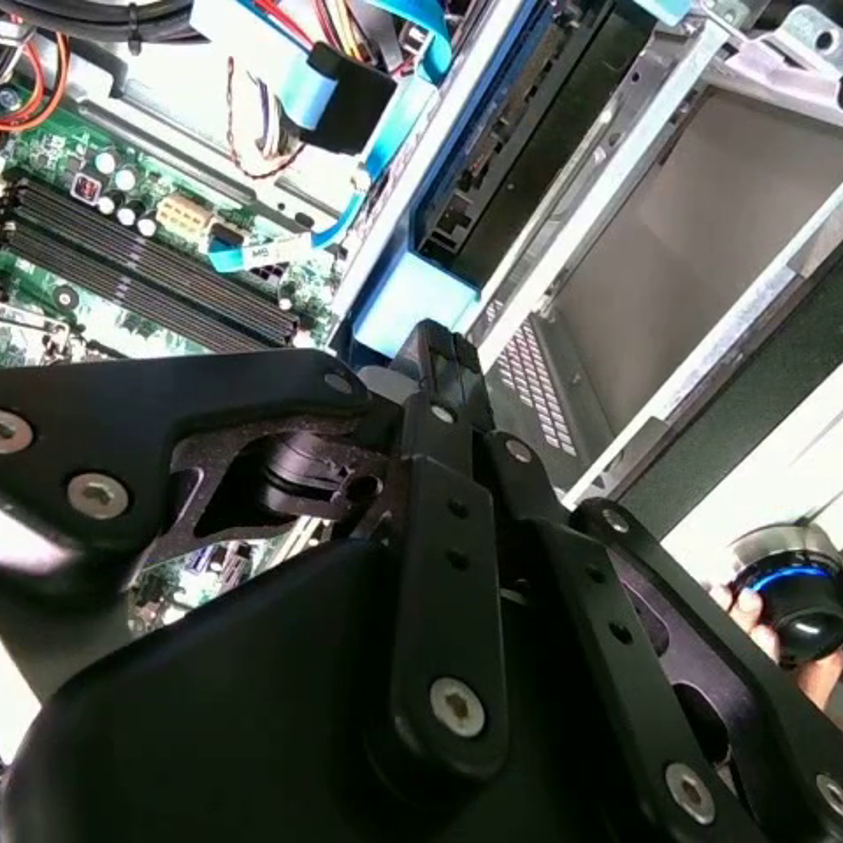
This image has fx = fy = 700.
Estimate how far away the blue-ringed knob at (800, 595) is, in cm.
36.9
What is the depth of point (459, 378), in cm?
14.6
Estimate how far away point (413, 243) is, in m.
0.167
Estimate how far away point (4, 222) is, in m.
0.296
